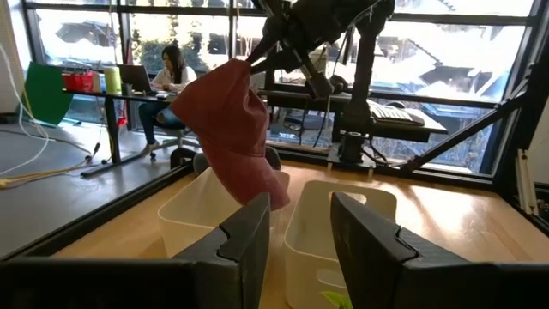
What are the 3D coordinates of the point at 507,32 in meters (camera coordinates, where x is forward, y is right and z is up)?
(2.483, 2.081, 1.127)

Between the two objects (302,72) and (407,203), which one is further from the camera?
(407,203)

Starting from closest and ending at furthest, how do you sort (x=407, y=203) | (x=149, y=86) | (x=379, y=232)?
(x=379, y=232) < (x=407, y=203) < (x=149, y=86)

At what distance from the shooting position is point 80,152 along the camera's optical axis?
2.85 meters

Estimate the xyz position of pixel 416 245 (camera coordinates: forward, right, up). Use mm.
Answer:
(64, 32, -20)

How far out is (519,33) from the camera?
246.4cm

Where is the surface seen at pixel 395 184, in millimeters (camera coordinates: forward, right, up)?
(685, 292, -67)

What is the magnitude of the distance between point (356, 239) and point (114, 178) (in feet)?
9.01

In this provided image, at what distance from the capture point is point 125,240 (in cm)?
39.5

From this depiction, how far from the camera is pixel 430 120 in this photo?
1164 millimetres

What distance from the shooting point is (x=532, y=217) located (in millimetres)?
567

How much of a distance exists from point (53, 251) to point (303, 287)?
1.057 feet

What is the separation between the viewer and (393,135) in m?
1.09

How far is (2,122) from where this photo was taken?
11.022 ft

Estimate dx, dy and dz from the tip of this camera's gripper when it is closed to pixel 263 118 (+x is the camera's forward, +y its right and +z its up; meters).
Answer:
(0.271, -0.028, 0.072)

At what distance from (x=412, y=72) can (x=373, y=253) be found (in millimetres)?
3123

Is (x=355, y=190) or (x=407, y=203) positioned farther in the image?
(x=407, y=203)

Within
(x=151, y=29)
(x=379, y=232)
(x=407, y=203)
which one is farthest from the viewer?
(x=151, y=29)

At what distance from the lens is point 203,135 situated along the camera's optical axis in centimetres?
36.8

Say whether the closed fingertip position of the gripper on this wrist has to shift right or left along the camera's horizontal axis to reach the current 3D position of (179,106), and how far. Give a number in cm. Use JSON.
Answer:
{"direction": "left", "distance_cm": 13.9}

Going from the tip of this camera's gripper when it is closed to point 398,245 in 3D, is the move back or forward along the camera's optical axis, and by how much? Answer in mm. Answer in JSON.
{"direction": "back", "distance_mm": 46}

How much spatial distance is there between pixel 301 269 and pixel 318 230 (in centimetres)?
18.6

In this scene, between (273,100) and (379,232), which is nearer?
(379,232)

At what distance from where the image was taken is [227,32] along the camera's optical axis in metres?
3.02

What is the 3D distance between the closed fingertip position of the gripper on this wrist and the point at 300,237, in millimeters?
343

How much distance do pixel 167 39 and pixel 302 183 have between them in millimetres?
3156

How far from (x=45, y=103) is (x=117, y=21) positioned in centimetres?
138.1
